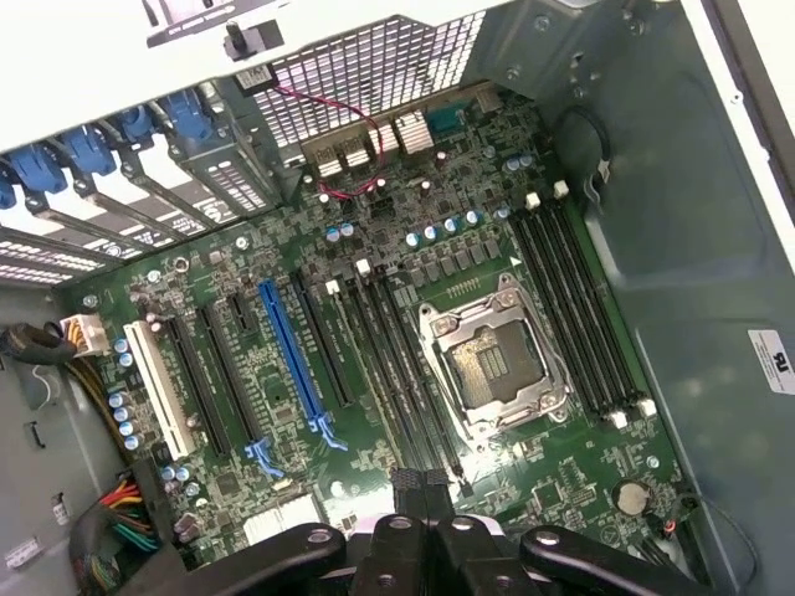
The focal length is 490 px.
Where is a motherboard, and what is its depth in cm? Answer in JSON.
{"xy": [374, 373], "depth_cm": 31.2}
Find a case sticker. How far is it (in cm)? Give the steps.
Pixel: (778, 360)
Edge pixels: (761, 330), (788, 394)
Span in pixels = √((788 - 761)² + (394 - 330)²) = 69 px
Physical span ≈ 3.0 cm
Depth = focal length · physical span / span in pixels = 490 · 3.0 / 69 = 21.3 cm
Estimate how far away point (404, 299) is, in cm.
31.6
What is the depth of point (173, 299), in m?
0.308
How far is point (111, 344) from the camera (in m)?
0.304
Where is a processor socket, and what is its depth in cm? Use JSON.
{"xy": [491, 365], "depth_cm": 31.5}
